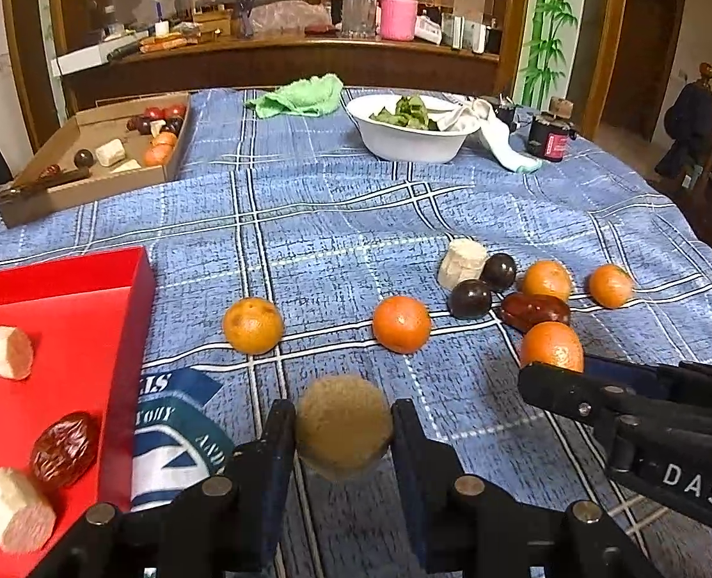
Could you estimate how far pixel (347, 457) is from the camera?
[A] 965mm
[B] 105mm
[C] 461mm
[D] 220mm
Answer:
[B]
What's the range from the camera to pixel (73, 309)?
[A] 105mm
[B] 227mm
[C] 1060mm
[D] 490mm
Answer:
[B]
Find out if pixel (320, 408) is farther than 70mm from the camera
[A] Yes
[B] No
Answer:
[A]
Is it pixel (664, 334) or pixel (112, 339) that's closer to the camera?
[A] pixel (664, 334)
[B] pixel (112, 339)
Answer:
[B]
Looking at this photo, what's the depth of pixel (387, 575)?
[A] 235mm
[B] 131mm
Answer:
[B]
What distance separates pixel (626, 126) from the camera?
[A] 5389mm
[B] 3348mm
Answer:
[B]
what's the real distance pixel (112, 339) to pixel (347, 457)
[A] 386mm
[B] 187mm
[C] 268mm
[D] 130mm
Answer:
[B]
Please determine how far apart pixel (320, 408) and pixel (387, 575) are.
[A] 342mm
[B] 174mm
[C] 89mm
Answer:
[C]
